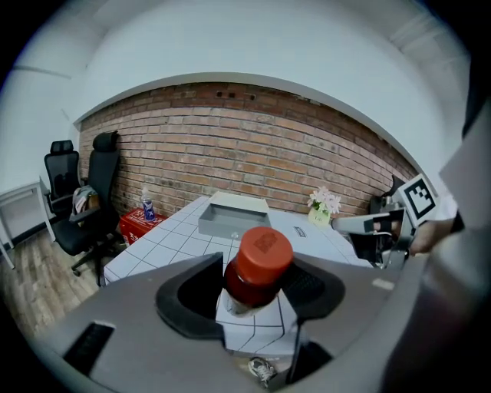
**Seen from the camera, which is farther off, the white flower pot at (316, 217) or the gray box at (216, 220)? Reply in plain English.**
The white flower pot, by depth.

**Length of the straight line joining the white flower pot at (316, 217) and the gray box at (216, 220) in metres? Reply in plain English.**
Close to 0.516 metres.

